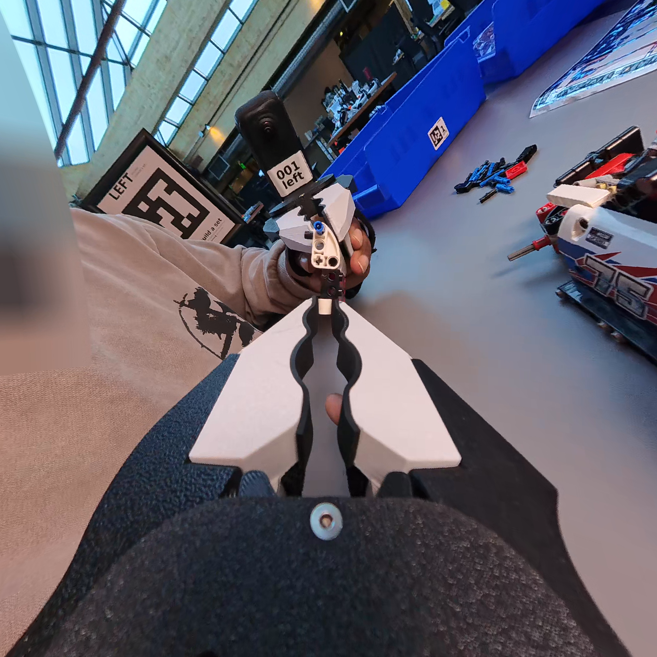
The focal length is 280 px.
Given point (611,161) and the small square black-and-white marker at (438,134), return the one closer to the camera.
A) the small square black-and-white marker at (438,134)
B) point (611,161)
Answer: B
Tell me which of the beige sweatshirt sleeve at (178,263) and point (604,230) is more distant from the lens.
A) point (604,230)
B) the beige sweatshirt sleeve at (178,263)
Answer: B
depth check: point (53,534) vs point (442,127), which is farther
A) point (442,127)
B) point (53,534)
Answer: A
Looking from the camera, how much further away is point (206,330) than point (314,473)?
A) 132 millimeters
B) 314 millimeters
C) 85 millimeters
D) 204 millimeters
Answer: A
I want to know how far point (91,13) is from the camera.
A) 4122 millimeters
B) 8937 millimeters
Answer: A
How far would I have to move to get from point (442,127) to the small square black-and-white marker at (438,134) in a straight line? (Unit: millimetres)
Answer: 15 millimeters.
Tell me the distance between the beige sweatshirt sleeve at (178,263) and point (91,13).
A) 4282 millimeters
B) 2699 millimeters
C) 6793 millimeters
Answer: C
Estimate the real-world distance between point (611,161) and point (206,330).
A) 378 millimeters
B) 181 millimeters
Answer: A
